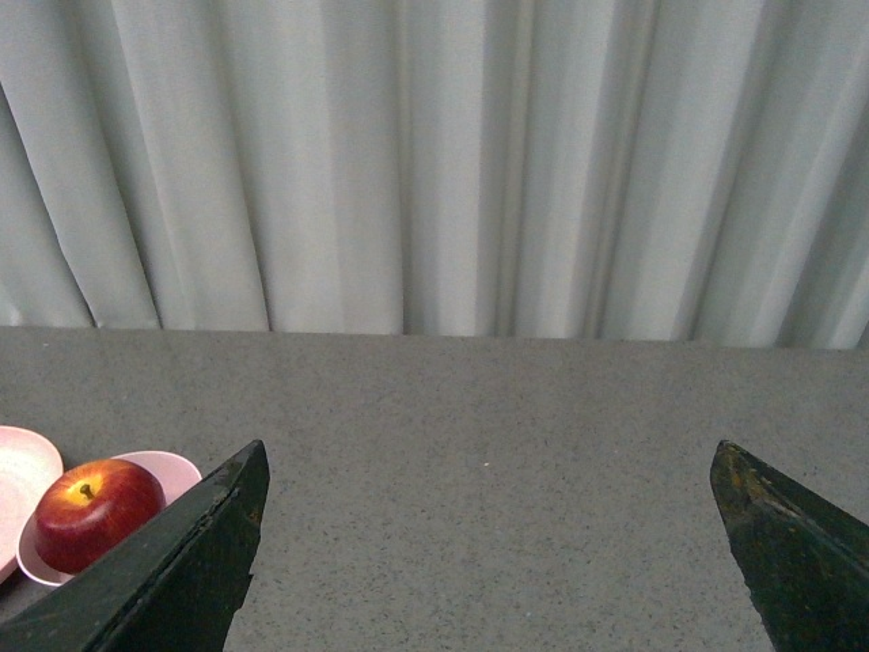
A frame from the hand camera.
To reach the bowl at (170, 470), the hand has to go left.
Along the tool axis, the apple at (95, 511) sits beyond the tool tip by seventeen centimetres.
To point right at the apple at (95, 511), I need to shift twenty-three centimetres left and twenty-one centimetres down.
In the wrist camera image, the vertical offset of the bowl at (170, 470) from the gripper's pointing line is twenty-five centimetres down.
Along the gripper's pointing direction, the bowl at (170, 470) lies ahead of the fingertips by twenty-four centimetres.
